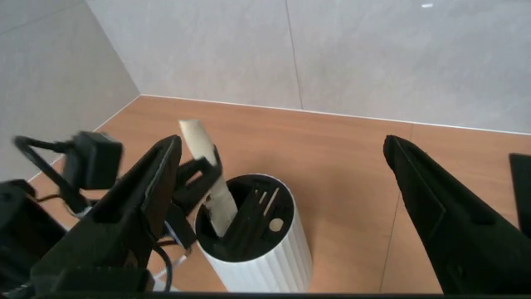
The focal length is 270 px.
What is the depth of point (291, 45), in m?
0.729
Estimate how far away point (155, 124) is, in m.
1.039
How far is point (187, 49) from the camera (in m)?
0.917
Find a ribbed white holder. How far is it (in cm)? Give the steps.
Location: (279, 271)
Edges: (223, 282), (305, 237)
Size in pixels = sqrt((305 - 223)^2 + (282 - 237)^2) = 94 px
Actual size: about 12.8 cm
Depth = focal length * actual size / size in pixels = 270 * 12.8 / 94 = 36.8 cm
